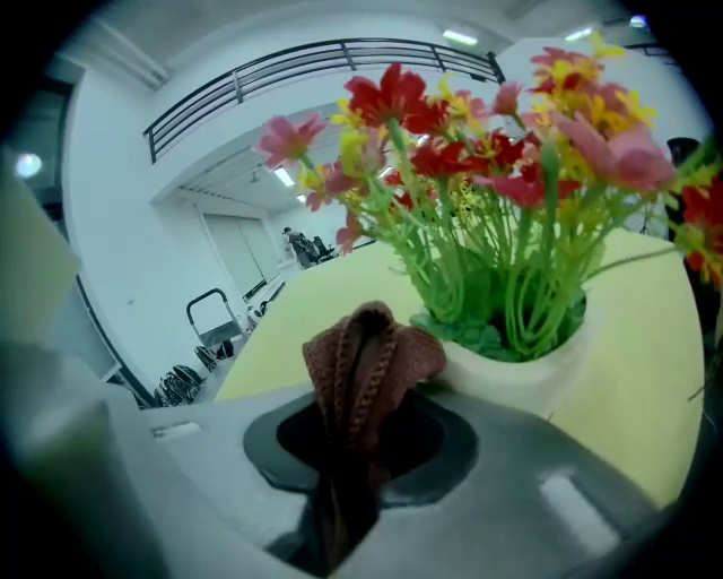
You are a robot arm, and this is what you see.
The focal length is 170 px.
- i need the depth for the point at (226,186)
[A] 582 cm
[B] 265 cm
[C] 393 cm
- [B] 265 cm
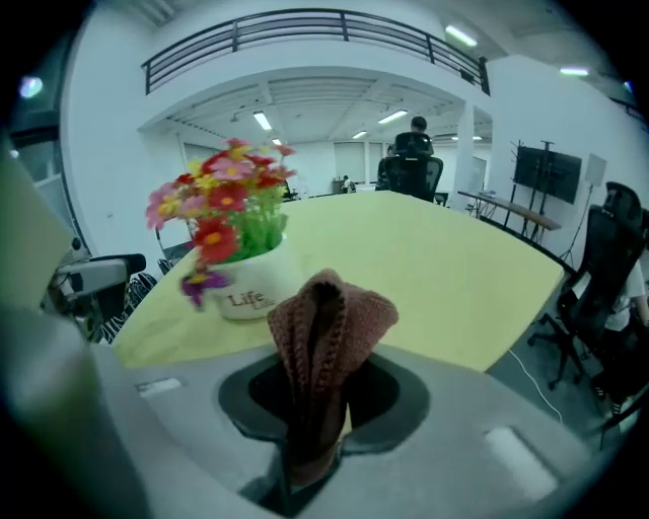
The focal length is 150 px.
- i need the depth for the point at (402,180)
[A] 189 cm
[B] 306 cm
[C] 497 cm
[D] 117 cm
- [D] 117 cm
